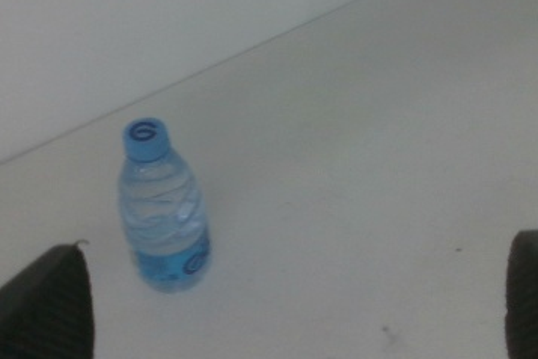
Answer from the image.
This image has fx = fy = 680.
1. From the camera, how far is the bottle in centimetres?
I'd estimate 49.4 cm.
2. Tell me the sideways distance I'd have to cover to line up with the bottle. In centimetres, please.
8.7 cm to the left to line up with the bottle.
